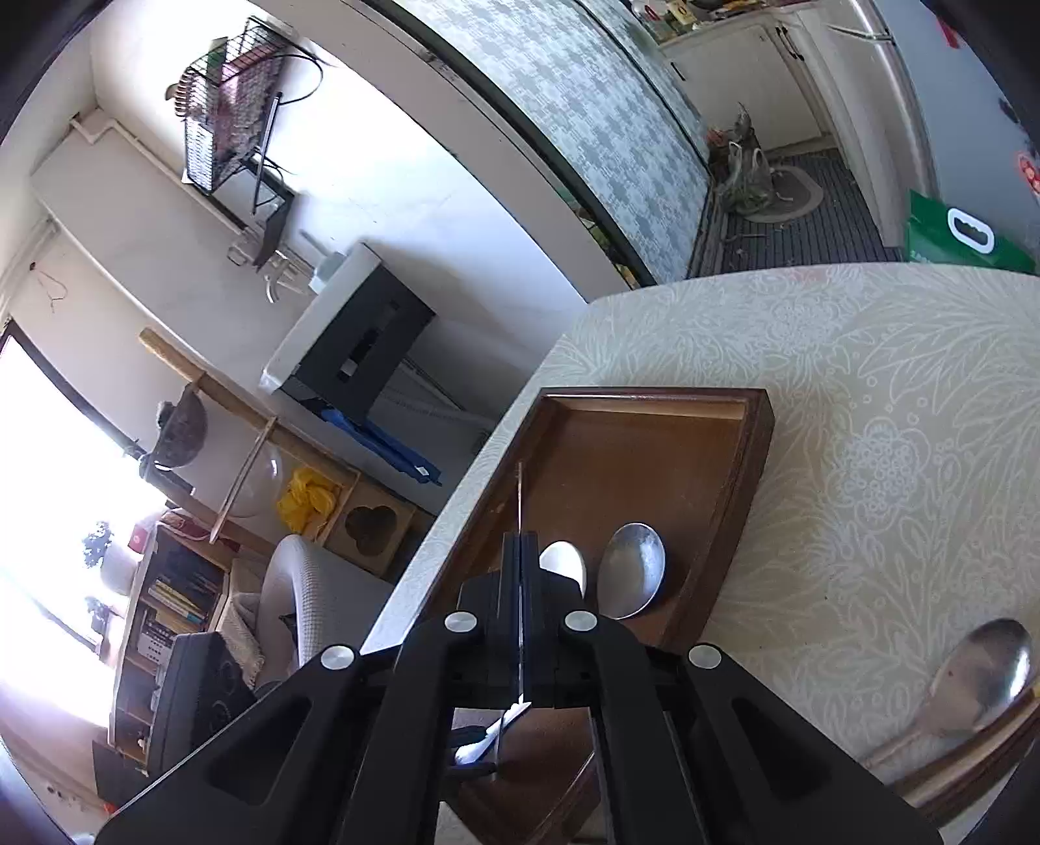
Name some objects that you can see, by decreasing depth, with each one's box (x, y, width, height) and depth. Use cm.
- yellow plastic bag: [276, 466, 60, 68], 113.8 cm
- white chair: [256, 535, 137, 153], 64.0 cm
- brown wooden tray: [424, 388, 350, 457], 21.2 cm
- metal spoon: [540, 541, 46, 57], 20.4 cm
- metal spoon: [597, 523, 69, 96], 19.1 cm

